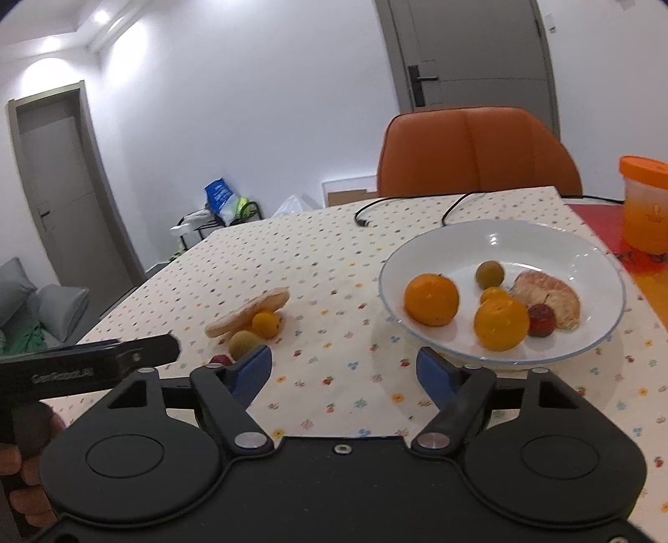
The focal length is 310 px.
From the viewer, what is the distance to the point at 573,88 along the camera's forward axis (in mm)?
933

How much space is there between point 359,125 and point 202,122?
1074 mm

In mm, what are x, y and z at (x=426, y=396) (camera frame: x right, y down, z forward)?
(53, 77, 184)

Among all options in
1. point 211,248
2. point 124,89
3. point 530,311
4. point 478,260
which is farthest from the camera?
point 124,89

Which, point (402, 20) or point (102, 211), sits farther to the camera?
point (102, 211)

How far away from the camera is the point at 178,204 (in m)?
2.152

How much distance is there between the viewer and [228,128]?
1744 millimetres

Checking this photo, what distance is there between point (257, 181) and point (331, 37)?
101.1 cm

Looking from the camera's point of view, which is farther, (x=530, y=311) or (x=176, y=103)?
(x=176, y=103)

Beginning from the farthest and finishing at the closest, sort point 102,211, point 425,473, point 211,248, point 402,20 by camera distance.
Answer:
point 102,211, point 402,20, point 211,248, point 425,473

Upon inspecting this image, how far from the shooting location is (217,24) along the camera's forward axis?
1374 mm

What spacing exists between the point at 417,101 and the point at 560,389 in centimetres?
167.0

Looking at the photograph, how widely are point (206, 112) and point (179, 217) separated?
0.891m

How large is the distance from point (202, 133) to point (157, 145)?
1.590 feet

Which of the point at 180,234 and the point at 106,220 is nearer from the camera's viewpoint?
the point at 180,234

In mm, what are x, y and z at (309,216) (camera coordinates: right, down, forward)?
(-62, -106, 561)

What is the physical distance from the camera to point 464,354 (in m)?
0.163

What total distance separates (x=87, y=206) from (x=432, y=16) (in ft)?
9.418

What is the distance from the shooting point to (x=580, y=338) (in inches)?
6.56

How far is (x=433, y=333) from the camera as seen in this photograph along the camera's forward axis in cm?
22.4

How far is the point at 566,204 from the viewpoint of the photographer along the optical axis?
395mm

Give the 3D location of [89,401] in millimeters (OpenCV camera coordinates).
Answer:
(-264, 132, 223)

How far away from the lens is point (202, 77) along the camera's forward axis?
5.219 ft
